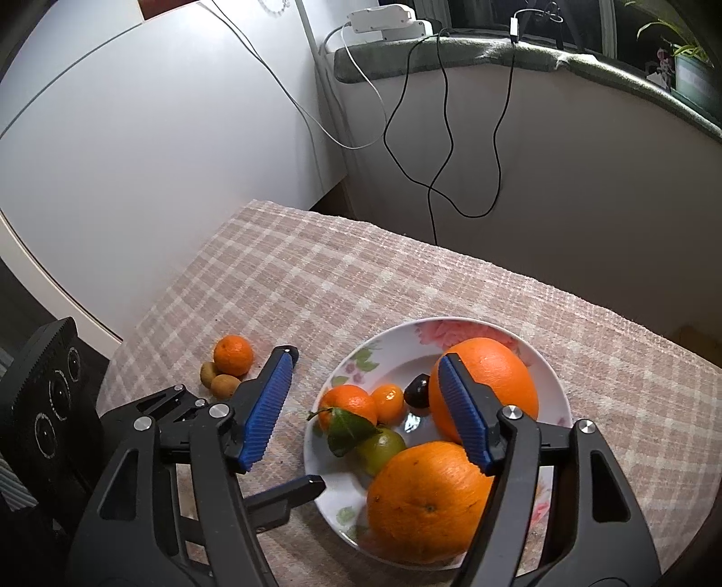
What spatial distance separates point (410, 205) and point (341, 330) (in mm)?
464

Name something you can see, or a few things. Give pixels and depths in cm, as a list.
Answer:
- flowered white plate [546, 391]: 14.7 cm
- leafy mandarin [347, 405]: 15.1 cm
- small mandarin [389, 399]: 17.5 cm
- dark plum [415, 392]: 17.8 cm

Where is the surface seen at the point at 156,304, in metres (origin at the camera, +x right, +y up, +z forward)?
(-0.319, -0.029, 0.342)

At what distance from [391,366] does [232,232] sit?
13.12 inches

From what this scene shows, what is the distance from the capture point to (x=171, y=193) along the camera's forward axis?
34.2 centimetres

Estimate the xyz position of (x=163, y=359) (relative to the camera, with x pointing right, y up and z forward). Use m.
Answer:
(-0.248, -0.092, 0.271)

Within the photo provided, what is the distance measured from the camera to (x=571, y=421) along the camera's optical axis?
0.13 metres

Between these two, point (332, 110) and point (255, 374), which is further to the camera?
point (332, 110)

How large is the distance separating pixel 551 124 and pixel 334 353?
1.485ft

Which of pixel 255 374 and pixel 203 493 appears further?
pixel 255 374

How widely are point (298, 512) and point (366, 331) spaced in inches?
6.61

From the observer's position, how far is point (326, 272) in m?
0.30

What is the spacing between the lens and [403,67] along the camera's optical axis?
368 millimetres

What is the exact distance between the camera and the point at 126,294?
0.32m

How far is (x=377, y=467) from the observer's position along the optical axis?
144 mm

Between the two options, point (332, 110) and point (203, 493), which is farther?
point (332, 110)

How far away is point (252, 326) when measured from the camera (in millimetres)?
279

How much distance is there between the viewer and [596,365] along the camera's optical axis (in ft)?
0.56
